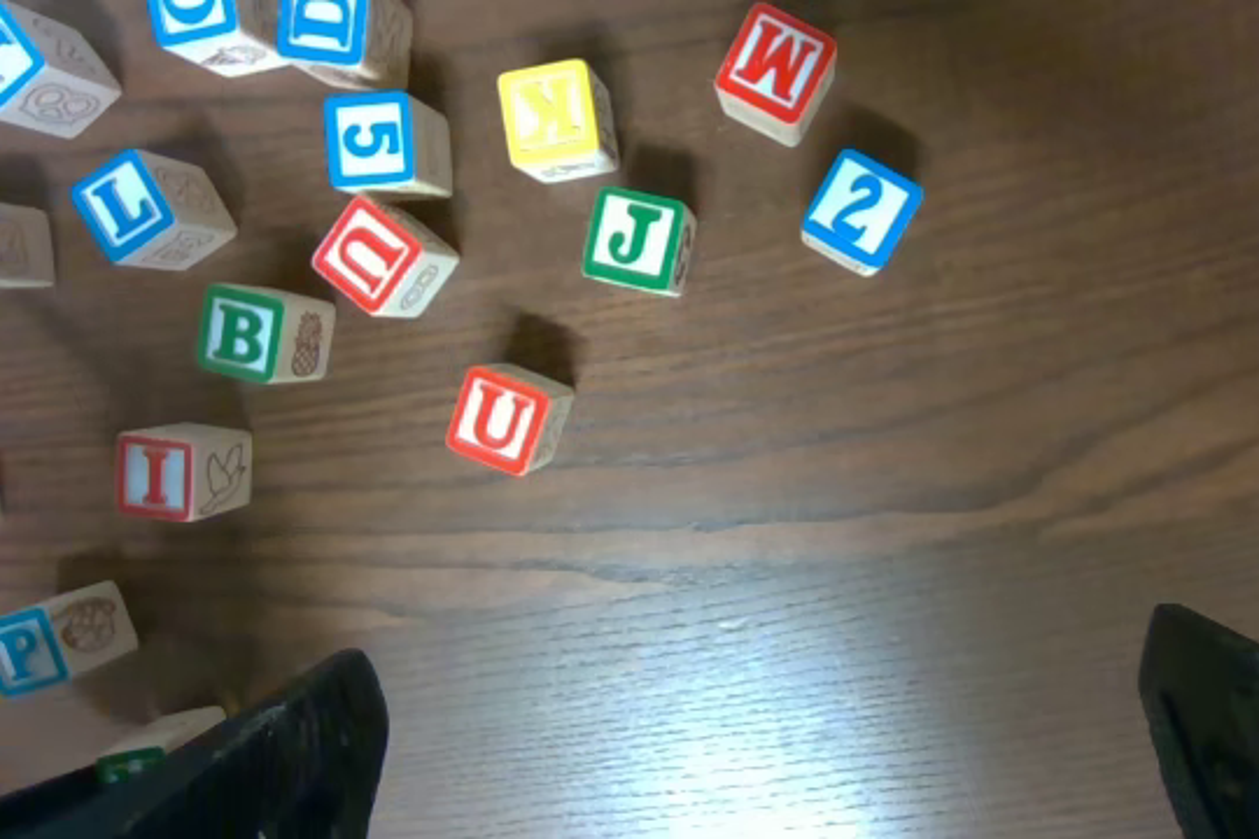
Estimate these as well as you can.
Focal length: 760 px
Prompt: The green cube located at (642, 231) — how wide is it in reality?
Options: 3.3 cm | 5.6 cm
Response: 3.3 cm

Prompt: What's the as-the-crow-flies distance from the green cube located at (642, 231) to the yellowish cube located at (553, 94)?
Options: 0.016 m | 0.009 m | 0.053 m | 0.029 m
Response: 0.053 m

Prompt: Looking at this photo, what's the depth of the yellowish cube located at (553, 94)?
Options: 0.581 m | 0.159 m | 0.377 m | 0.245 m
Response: 0.245 m

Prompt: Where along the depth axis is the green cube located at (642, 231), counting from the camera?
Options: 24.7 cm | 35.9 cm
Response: 24.7 cm

